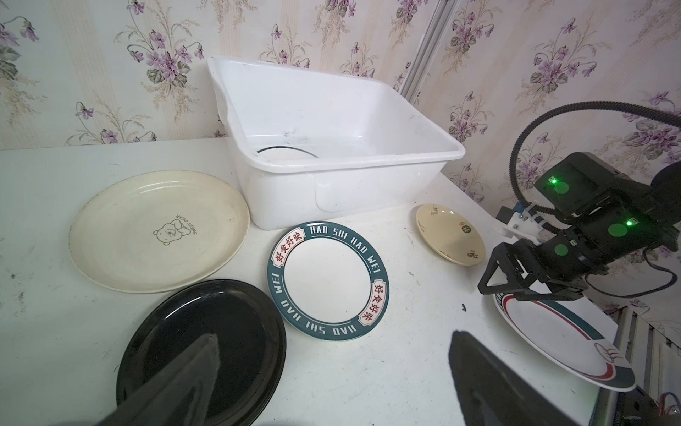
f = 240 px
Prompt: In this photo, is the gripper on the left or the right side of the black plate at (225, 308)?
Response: Right.

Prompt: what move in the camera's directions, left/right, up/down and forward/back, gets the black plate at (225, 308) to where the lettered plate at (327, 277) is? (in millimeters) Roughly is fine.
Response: Right: 117 millimeters / up: 14 millimeters / forward: 75 millimeters.

